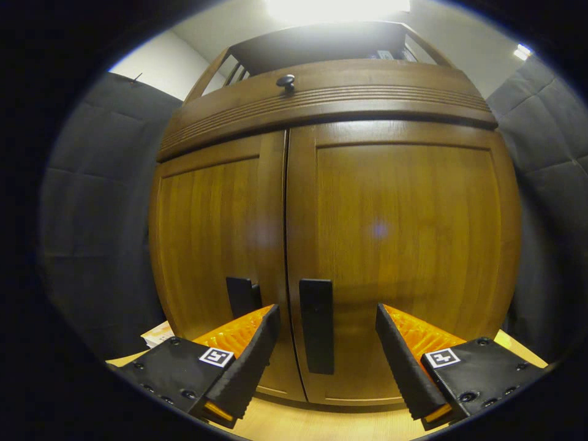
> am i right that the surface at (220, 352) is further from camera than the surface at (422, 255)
no
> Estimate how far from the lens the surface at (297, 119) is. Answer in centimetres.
roughly 20.7 cm
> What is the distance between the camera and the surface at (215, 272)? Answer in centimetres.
roughly 24.5 cm
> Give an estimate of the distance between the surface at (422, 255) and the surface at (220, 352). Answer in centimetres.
roughly 18.7 cm
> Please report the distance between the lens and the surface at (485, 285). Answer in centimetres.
roughly 12.5 cm
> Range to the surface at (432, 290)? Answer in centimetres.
roughly 15.2 cm
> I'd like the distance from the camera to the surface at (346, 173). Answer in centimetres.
roughly 18.8 cm
